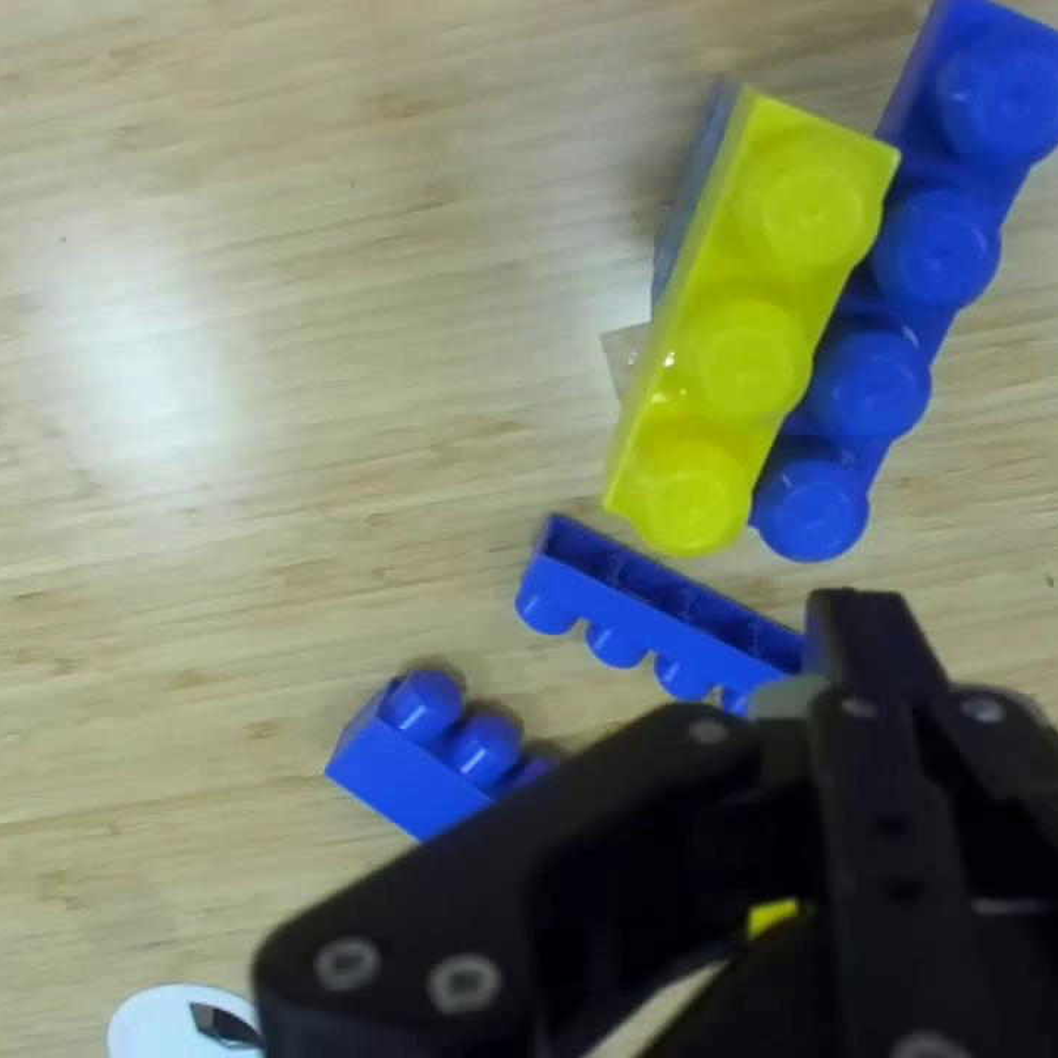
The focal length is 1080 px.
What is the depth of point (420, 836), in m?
0.46
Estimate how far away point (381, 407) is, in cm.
41.2
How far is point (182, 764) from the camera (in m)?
0.48
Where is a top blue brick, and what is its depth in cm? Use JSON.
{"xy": [988, 97], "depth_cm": 20.8}
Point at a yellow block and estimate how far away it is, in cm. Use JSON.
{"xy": [785, 225], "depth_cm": 20.6}
